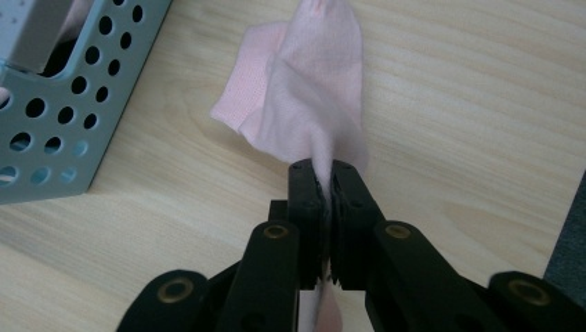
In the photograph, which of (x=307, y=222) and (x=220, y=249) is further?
(x=220, y=249)

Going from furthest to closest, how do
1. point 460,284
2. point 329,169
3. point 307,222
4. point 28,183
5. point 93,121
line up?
point 93,121, point 28,183, point 329,169, point 307,222, point 460,284

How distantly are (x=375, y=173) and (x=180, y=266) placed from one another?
12.0 cm

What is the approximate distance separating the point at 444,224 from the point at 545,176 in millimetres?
59

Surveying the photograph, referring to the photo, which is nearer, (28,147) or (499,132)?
(28,147)

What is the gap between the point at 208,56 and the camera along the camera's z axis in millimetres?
174

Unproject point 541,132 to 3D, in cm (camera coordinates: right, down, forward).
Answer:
(13.3, -1.9, 15.9)

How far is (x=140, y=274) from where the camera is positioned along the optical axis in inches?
6.72

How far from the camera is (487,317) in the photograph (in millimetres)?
47

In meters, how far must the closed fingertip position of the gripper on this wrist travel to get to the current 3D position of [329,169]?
0.010

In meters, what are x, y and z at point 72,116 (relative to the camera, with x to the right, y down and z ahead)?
(-0.104, -0.024, 0.142)

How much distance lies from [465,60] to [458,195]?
0.243 feet

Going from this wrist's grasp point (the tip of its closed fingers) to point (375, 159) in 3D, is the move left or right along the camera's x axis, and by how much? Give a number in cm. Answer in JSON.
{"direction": "right", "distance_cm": 3.7}

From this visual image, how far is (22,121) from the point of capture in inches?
4.65

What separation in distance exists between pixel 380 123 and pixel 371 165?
0.077ft

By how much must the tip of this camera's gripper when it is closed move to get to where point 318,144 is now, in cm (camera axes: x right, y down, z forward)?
(0.1, -1.7, 0.1)

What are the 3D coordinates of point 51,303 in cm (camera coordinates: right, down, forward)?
(-14.0, 8.0, 17.4)

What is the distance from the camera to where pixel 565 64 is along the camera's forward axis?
16.0 centimetres

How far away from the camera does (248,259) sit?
0.064 meters

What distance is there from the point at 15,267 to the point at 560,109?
0.320m

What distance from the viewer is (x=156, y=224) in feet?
0.561

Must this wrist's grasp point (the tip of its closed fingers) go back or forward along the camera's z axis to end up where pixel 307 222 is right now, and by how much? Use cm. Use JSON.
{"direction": "back", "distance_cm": 3.2}

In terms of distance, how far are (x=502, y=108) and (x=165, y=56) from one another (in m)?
0.192

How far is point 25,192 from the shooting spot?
0.133m

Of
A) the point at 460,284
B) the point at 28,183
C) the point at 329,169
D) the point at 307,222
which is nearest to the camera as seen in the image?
the point at 460,284

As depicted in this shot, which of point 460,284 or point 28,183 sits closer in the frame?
point 460,284

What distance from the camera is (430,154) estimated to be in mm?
162
